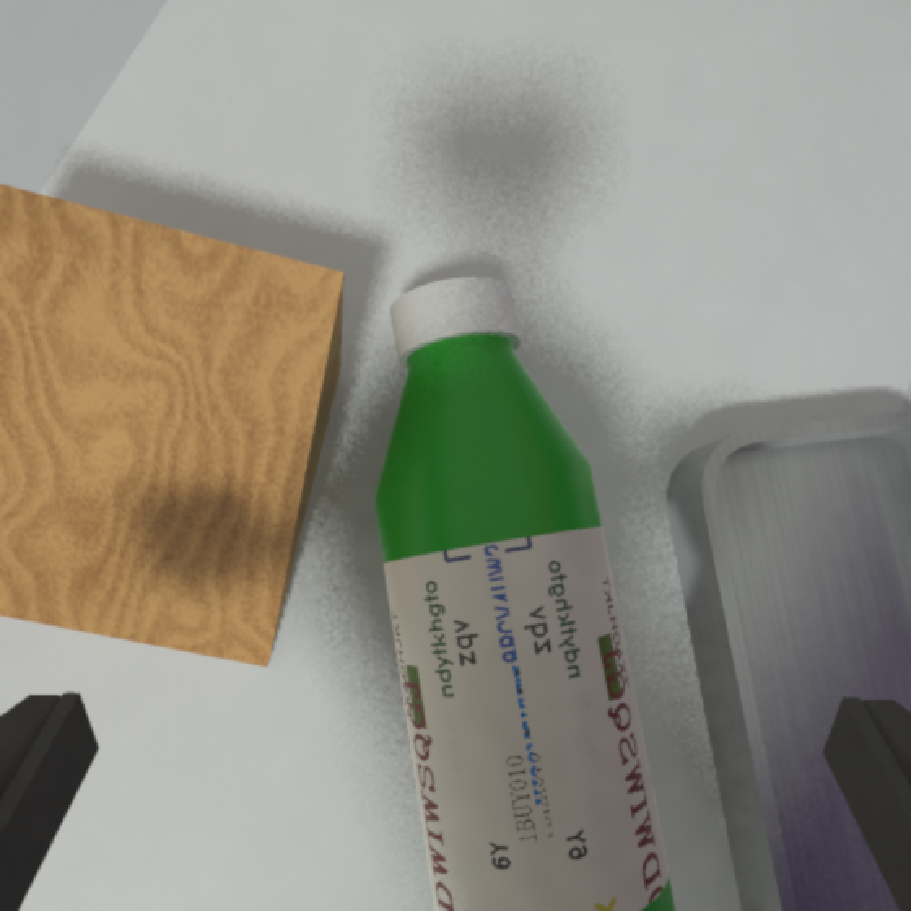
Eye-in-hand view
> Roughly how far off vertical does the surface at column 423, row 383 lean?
37 degrees.
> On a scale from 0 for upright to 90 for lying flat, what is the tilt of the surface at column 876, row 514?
90 degrees.
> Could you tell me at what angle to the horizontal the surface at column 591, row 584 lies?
36 degrees.
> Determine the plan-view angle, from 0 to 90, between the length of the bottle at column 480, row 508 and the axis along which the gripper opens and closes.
80 degrees.
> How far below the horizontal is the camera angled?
76 degrees.
